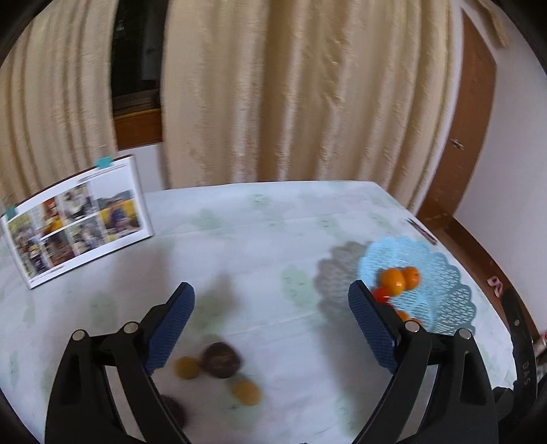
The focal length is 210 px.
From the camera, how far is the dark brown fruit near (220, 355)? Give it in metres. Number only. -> 0.174
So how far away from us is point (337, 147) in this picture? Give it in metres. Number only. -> 0.768
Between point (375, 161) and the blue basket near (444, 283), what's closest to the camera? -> blue basket near (444, 283)
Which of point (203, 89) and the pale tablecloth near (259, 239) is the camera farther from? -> point (203, 89)
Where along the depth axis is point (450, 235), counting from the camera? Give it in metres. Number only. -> 1.787
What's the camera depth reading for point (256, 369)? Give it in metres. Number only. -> 0.184
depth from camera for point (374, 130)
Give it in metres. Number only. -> 0.674
